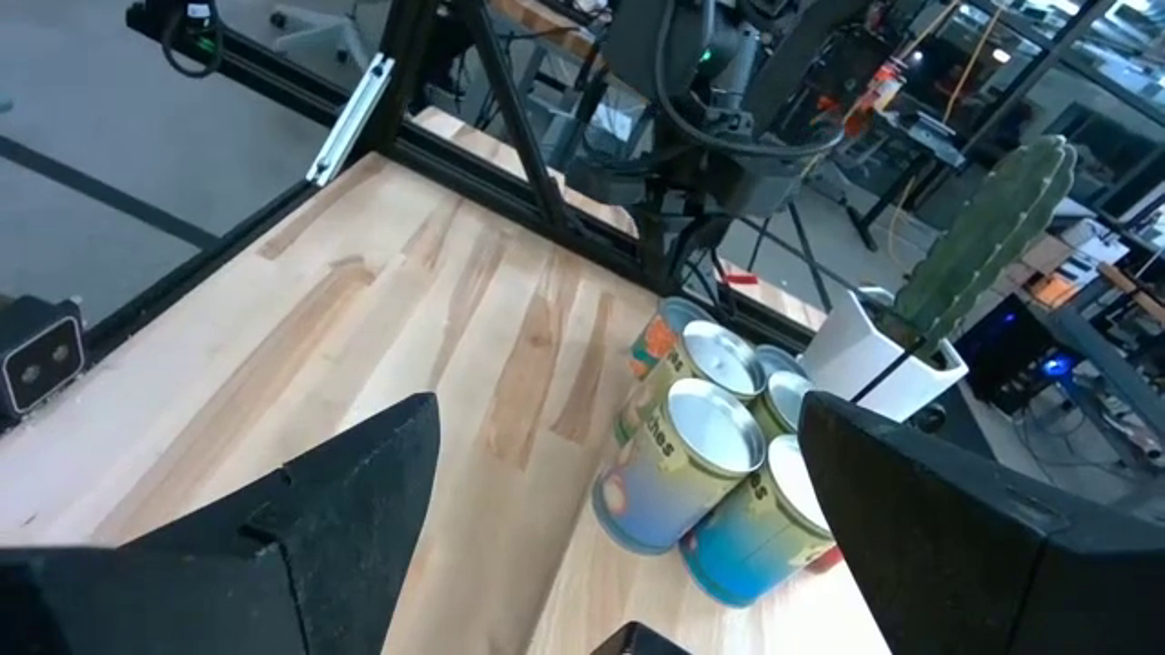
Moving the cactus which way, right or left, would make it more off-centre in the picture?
Right

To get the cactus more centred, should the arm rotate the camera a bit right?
Yes

